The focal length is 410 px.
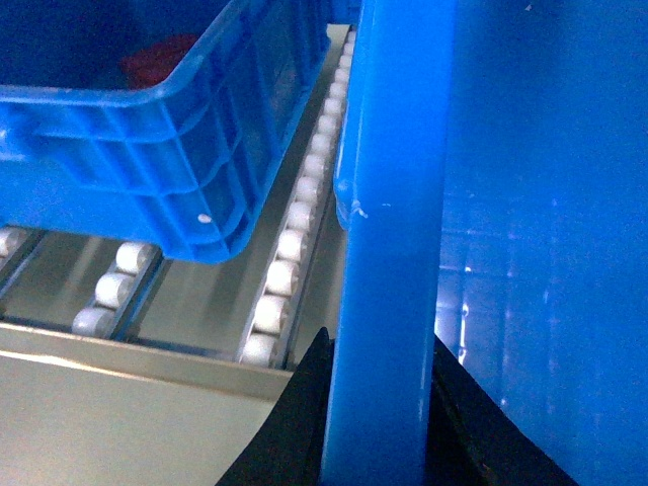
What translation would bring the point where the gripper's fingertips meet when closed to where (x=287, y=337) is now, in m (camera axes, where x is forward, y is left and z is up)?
(0.221, 0.044, -0.045)

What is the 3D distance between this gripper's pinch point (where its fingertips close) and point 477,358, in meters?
0.131

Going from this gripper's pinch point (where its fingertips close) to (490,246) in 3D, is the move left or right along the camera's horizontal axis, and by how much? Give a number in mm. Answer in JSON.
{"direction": "right", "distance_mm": 80}

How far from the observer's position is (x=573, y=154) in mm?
235

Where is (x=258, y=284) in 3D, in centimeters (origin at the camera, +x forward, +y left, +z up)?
(38.0, 6.9, -3.0)

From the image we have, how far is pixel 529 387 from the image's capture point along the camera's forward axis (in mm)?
204

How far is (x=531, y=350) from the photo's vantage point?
0.209 metres

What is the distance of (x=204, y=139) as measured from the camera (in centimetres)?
27.9

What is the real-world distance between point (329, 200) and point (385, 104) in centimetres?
33.8

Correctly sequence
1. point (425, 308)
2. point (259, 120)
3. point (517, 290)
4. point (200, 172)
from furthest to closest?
point (259, 120)
point (200, 172)
point (517, 290)
point (425, 308)

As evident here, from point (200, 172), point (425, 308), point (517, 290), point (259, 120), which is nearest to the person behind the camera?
point (425, 308)

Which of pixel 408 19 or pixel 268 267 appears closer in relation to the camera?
pixel 408 19

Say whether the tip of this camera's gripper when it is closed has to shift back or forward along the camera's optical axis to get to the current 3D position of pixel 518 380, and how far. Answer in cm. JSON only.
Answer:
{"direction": "forward", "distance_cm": 10.5}

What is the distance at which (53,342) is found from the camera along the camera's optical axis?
0.344 m

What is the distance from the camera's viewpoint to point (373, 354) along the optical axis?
0.222 feet

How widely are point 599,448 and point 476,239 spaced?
11.7cm

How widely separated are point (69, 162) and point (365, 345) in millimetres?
301

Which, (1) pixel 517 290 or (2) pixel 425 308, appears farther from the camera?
(1) pixel 517 290

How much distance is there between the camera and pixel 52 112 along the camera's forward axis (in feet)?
0.841

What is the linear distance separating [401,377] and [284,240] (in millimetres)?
316

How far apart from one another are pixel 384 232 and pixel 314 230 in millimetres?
321

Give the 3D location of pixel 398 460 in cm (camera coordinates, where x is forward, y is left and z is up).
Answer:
(6.4, -1.0, -3.3)

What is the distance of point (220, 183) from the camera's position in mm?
296

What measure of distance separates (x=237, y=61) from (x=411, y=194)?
27.7cm

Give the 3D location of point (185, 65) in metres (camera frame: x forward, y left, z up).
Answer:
(0.261, 0.094, 0.120)

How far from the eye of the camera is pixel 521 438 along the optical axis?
0.065 metres

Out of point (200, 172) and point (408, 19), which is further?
point (200, 172)
